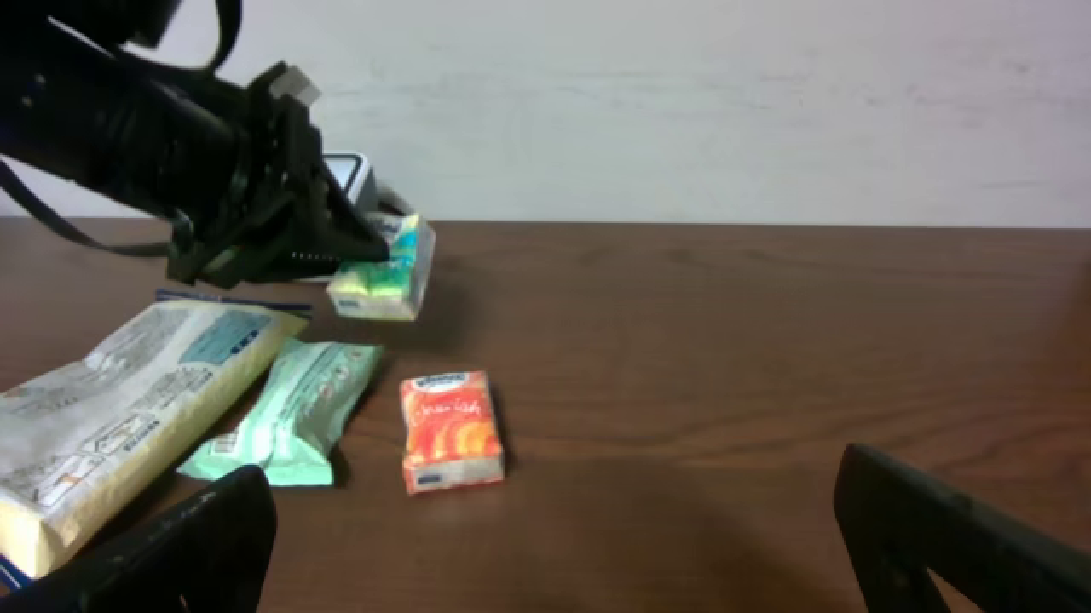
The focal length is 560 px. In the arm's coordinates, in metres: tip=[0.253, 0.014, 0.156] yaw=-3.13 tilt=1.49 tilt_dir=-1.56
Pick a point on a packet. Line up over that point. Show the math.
Packet: pixel (99, 423)
Spot straight below the gripper: below the picture
Gap right in the picture ≈ -0.242 m
Gap up in the picture ≈ 0.160 m
Picture right, in the arm's axes = (cos(yaw), sin(yaw)) = (cos(-3.13), sin(-3.13)) = (-1.000, -0.012)
Picture up, in the arm's axes = (-sin(yaw), cos(yaw)) = (0.012, -1.000)
Move = gap right × picture right + gap up × picture up = -0.242 × (-1.000, -0.012) + 0.160 × (0.012, -1.000) = (0.244, -0.157) m
New position = tip + move = (0.253, 0.014) + (0.244, -0.157) = (0.497, -0.143) m
Length of the move = √(0.244² + (-0.157)²) = 0.290 m
Lined up before the move (within 0.02 m)? 0.290 ≥ 0.02, so no
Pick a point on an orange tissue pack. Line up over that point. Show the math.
Orange tissue pack: pixel (452, 458)
Spot straight below the gripper: below the picture
Gap right in the picture ≈ -0.048 m
Gap up in the picture ≈ 0.146 m
Picture right, in the arm's axes = (cos(yaw), sin(yaw)) = (cos(-3.13), sin(-3.13)) = (-1.000, -0.012)
Picture up, in the arm's axes = (-sin(yaw), cos(yaw)) = (0.012, -1.000)
Move = gap right × picture right + gap up × picture up = -0.048 × (-1.000, -0.012) + 0.146 × (0.012, -1.000) = (0.050, -0.145) m
New position = tip + move = (0.253, 0.014) + (0.050, -0.145) = (0.303, -0.131) m
Length of the move = √(0.050² + (-0.145)²) = 0.153 m
Lined up before the move (within 0.02 m)? 0.153 ≥ 0.02, so no
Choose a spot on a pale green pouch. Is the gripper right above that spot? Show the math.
Pale green pouch: pixel (285, 435)
Spot straight below the gripper: below the picture
Gap right in the picture ≈ -0.137 m
Gap up in the picture ≈ 0.154 m
Picture right, in the arm's axes = (cos(yaw), sin(yaw)) = (cos(-3.13), sin(-3.13)) = (-1.000, -0.012)
Picture up, in the arm's axes = (-sin(yaw), cos(yaw)) = (0.012, -1.000)
Move = gap right × picture right + gap up × picture up = -0.137 × (-1.000, -0.012) + 0.154 × (0.012, -1.000) = (0.139, -0.152) m
New position = tip + move = (0.253, 0.014) + (0.139, -0.152) = (0.392, -0.138) m
Length of the move = √(0.139² + (-0.152)²) = 0.206 m
Lined up (within 0.02 m)? 0.206 ≥ 0.02, so no
